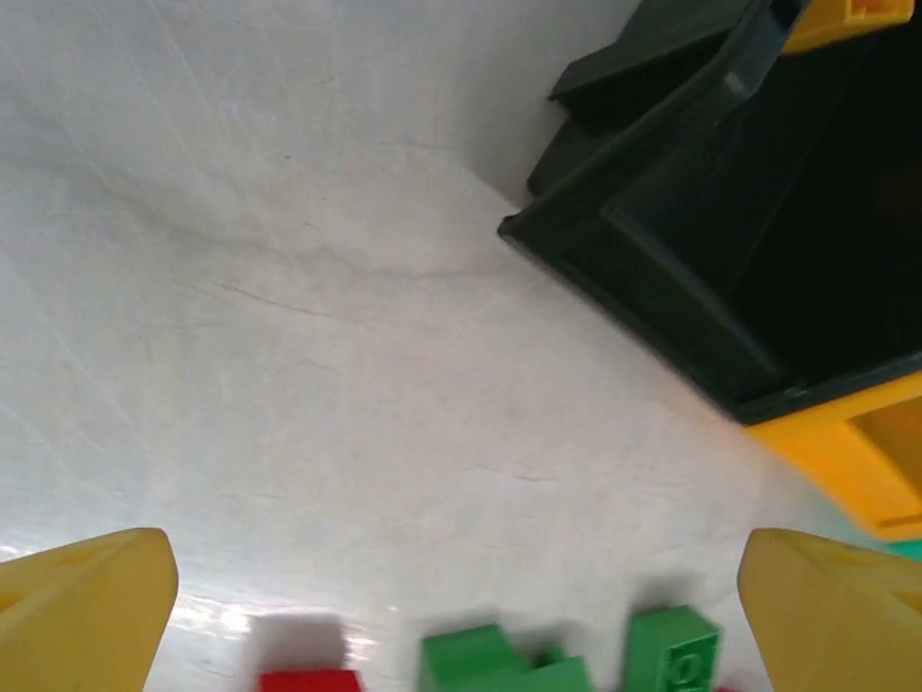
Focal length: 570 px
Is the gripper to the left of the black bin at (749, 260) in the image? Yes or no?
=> yes
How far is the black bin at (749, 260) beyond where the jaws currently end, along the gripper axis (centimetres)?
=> approximately 14.9 centimetres
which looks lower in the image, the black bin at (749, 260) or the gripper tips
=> the gripper tips
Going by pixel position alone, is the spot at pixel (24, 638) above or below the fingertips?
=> below
